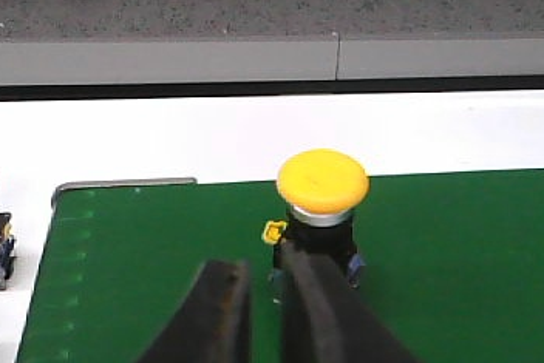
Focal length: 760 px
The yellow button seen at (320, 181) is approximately 40 millimetres in width.
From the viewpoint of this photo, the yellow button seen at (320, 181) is 327 millimetres away.
